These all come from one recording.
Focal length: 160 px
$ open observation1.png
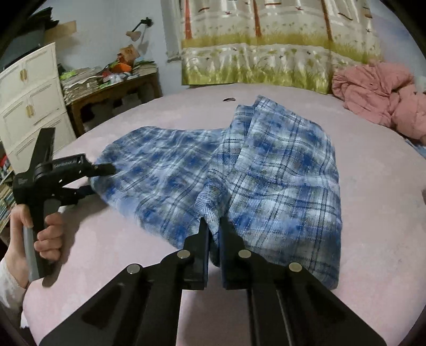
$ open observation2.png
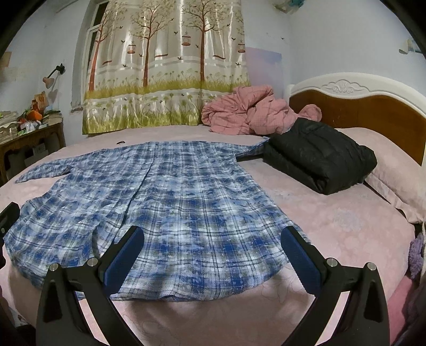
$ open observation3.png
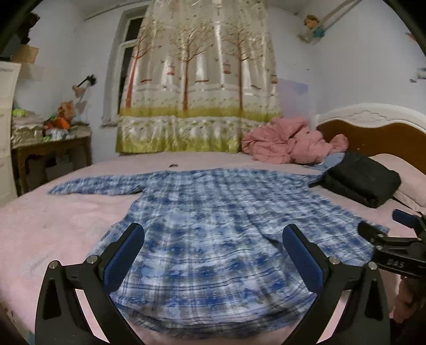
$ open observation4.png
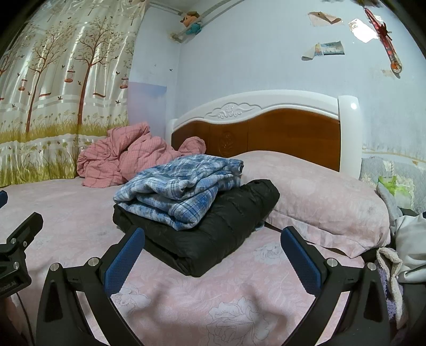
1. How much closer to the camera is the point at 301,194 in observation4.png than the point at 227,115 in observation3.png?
103 cm.
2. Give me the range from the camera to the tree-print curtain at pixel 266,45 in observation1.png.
79 cm.
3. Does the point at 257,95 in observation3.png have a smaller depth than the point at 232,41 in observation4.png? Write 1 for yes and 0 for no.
0
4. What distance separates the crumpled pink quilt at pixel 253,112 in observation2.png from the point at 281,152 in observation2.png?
67 cm.
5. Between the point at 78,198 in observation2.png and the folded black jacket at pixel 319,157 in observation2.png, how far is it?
56 cm.
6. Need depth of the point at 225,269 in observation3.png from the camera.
18 cm.
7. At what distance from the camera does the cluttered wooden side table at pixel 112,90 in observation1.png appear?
104 cm.
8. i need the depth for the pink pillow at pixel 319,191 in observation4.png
29 cm.
